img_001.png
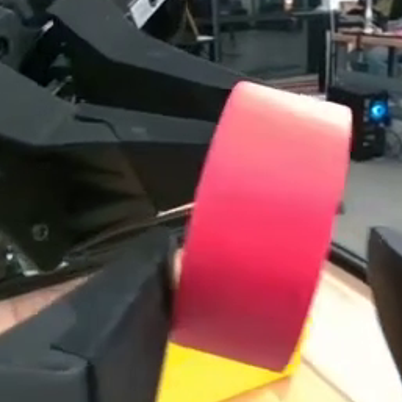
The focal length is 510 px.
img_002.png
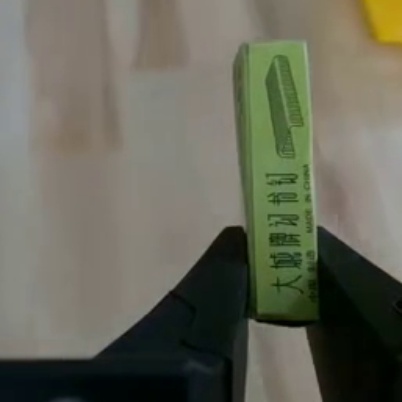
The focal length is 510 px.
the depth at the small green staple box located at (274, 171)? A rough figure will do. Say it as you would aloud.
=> four inches
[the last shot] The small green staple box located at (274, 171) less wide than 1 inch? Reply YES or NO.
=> YES
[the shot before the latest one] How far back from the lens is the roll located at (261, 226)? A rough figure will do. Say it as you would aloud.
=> four inches
